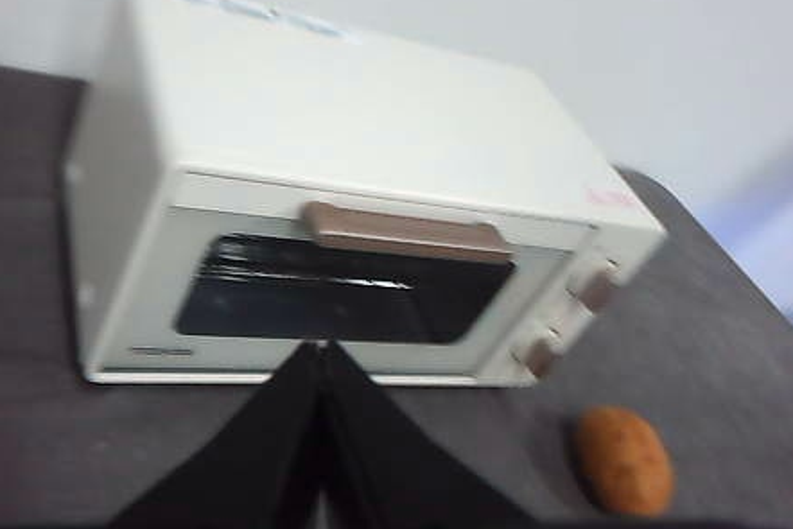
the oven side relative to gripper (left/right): right
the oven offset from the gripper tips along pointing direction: 11.6 inches
